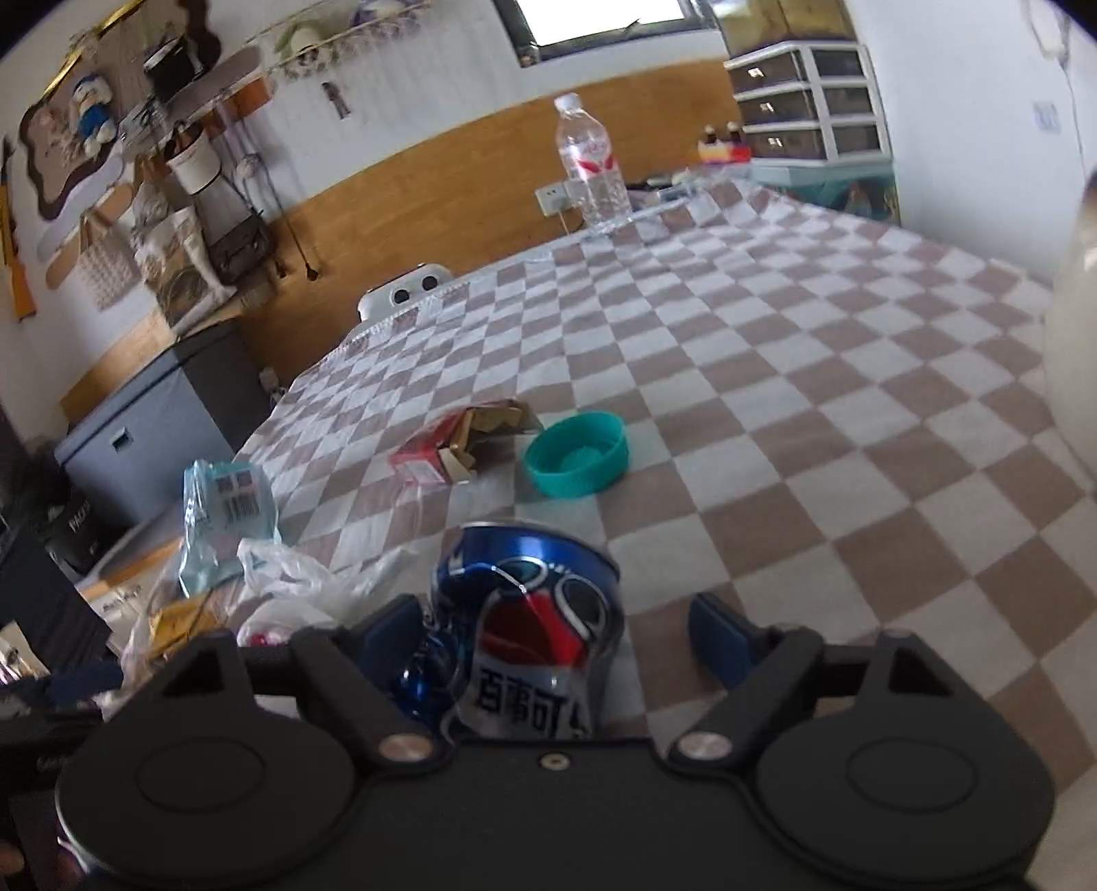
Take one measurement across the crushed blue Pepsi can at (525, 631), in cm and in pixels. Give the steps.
Actual size ≈ 4.8 cm
Edges: (435, 631), (623, 631)
Size in pixels = 623 − 435 = 188 px
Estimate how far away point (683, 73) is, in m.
1.16
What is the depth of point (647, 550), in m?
0.20
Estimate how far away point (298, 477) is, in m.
0.39
